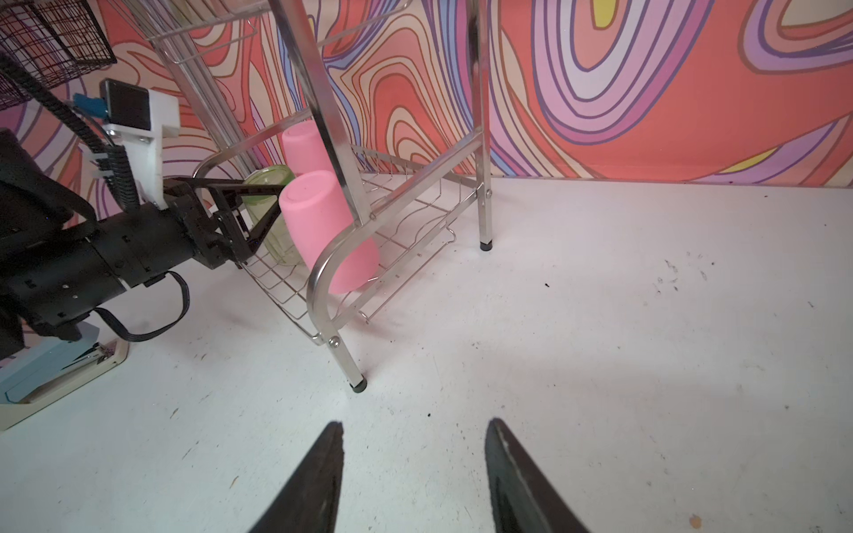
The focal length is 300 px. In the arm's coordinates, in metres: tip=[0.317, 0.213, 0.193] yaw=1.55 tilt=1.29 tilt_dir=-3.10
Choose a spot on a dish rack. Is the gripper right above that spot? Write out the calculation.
Dish rack: pixel (407, 198)
Where the gripper would land: (457, 531)
Offset right in the picture ≈ -0.006 m
Offset up in the picture ≈ 0.183 m
Picture right, in the arm's axes = (cos(yaw), sin(yaw)) = (cos(1.55), sin(1.55)) = (0.021, 1.000)
Picture up, in the arm's axes = (-sin(yaw), cos(yaw)) = (-1.000, 0.021)
Move = offset right · picture right + offset up · picture up = -0.006 · (0.021, 1.000) + 0.183 · (-1.000, 0.021) = (-0.183, -0.002) m
New position = tip + move = (0.317, 0.213) + (-0.183, -0.002) = (0.134, 0.211) m
Distance to move = √((-0.183)² + (-0.002)²) = 0.183 m
Lined up (within 0.02 m)? 0.183 ≥ 0.02, so no
